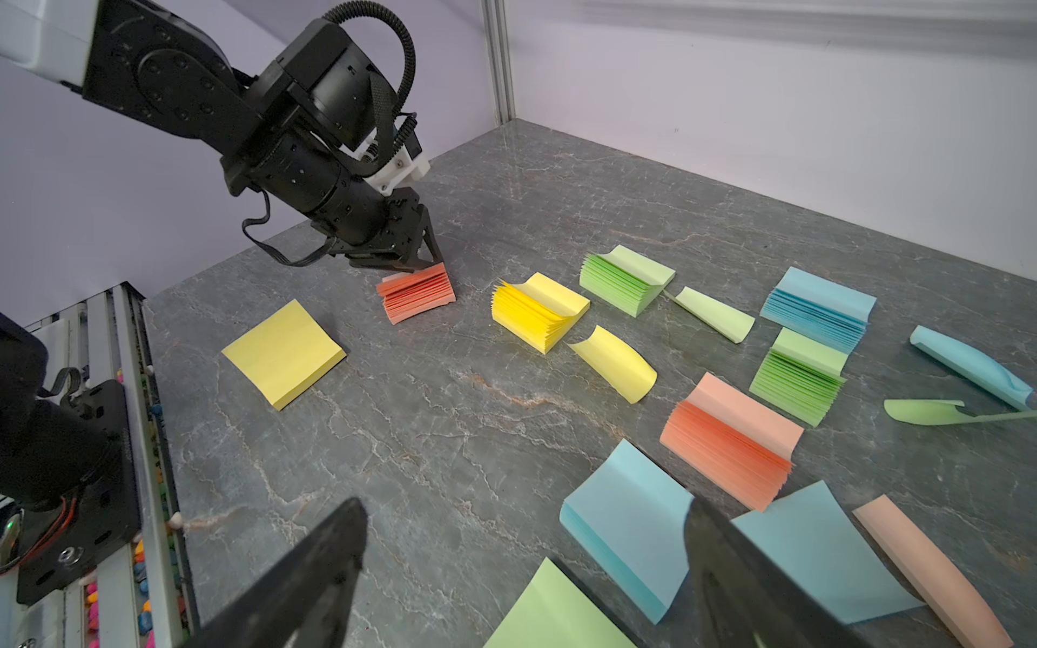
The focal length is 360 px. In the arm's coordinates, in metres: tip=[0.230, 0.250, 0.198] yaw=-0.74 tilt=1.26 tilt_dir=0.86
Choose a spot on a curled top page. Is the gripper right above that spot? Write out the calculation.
Curled top page: pixel (714, 397)
Where the gripper would land: (556, 630)
Error right in the picture ≈ 0.143 m
Error up in the picture ≈ 0.143 m
Picture right, in the arm's axes = (cos(yaw), sin(yaw)) = (cos(-0.74), sin(-0.74)) = (0.738, -0.674)
Picture up, in the arm's axes = (-sin(yaw), cos(yaw)) = (0.674, 0.738)
Move = error right · picture right + error up · picture up = 0.143 · (0.738, -0.674) + 0.143 · (0.674, 0.738) = (0.202, 0.009) m
Goal = tip + move = (0.230, 0.250) + (0.202, 0.009) = (0.432, 0.259) m
Length of the move = √(0.202² + 0.009²) = 0.202 m
Lined up (within 0.02 m)? 0.202 ≥ 0.02, so no
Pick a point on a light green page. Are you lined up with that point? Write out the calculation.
Light green page: pixel (725, 318)
Where the gripper would land: (556, 630)
Error right in the picture ≈ 0.184 m
Error up in the picture ≈ 0.228 m
Picture right, in the arm's axes = (cos(yaw), sin(yaw)) = (cos(-0.74), sin(-0.74)) = (0.738, -0.674)
Picture up, in the arm's axes = (-sin(yaw), cos(yaw)) = (0.674, 0.738)
Move = error right · picture right + error up · picture up = 0.184 · (0.738, -0.674) + 0.228 · (0.674, 0.738) = (0.289, 0.044) m
Goal = tip + move = (0.230, 0.250) + (0.289, 0.044) = (0.519, 0.294) m
Length of the move = √(0.289² + 0.044²) = 0.292 m
Lined up (within 0.02 m)? 0.292 ≥ 0.02, so no
